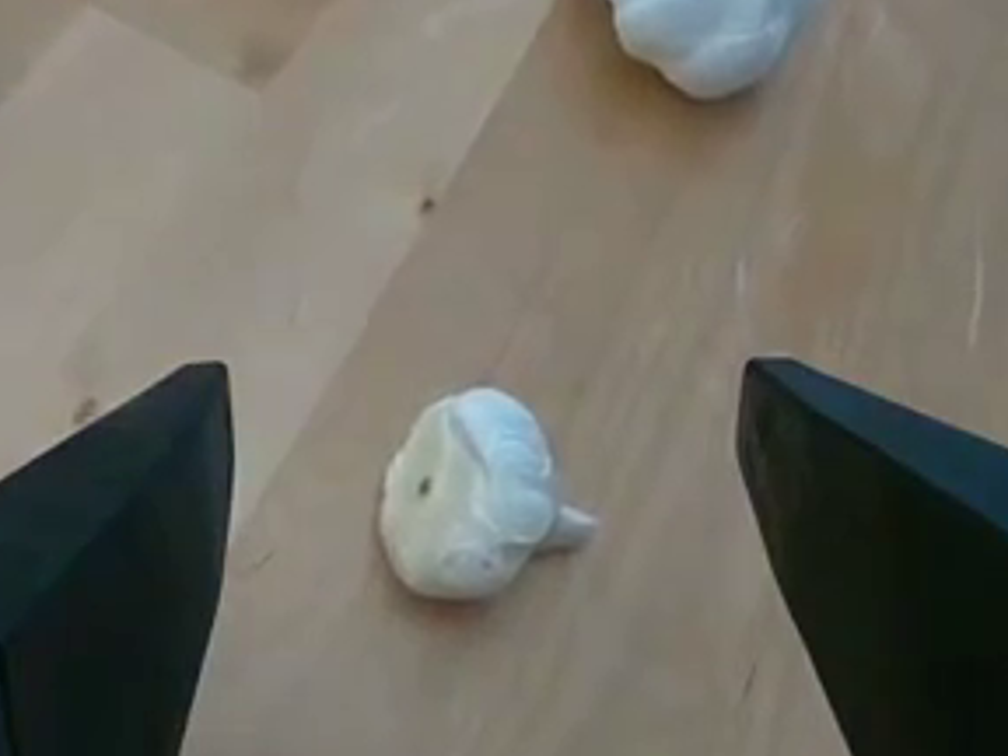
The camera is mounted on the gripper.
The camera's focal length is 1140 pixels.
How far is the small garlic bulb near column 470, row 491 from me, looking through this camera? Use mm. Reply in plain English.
The small garlic bulb near column 470, row 491 appears at a camera distance of 193 millimetres.

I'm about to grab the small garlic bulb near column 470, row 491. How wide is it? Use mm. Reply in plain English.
The real-world width of the small garlic bulb near column 470, row 491 is close to 34 millimetres.

